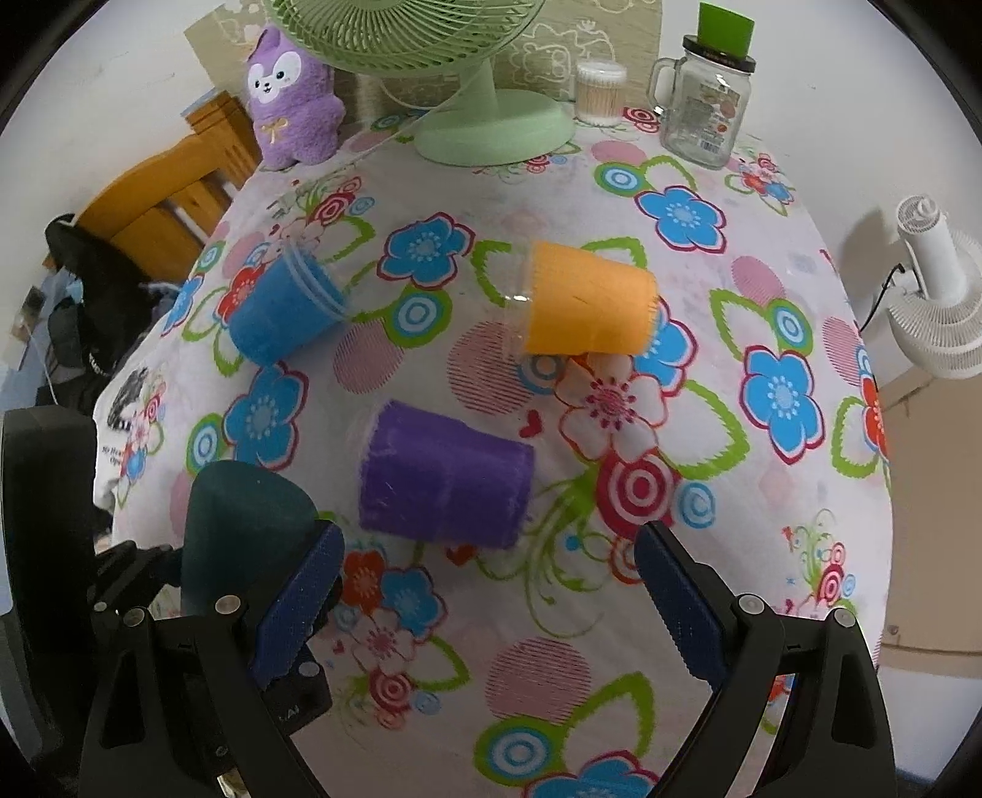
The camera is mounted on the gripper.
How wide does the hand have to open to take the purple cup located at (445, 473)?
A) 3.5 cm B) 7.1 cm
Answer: B) 7.1 cm
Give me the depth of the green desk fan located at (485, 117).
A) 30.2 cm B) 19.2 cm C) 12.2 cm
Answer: A) 30.2 cm
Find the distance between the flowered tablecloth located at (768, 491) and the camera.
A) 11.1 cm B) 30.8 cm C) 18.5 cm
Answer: C) 18.5 cm
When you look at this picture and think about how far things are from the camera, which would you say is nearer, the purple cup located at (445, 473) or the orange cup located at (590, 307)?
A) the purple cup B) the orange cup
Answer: A) the purple cup
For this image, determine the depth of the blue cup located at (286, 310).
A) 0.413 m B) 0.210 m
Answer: B) 0.210 m
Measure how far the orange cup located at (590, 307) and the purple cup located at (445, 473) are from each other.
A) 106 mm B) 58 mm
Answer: A) 106 mm
